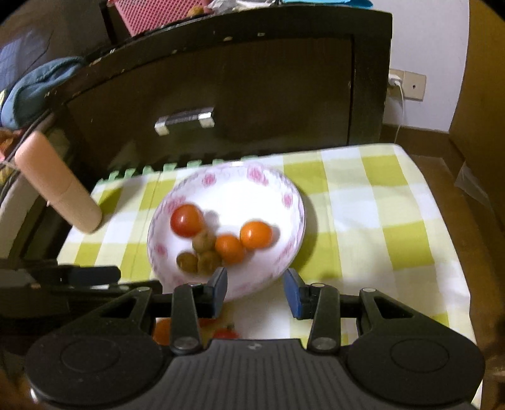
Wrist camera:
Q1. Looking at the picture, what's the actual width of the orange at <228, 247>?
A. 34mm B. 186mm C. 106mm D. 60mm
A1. A.

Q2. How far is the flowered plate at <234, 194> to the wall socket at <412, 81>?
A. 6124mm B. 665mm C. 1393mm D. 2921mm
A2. B.

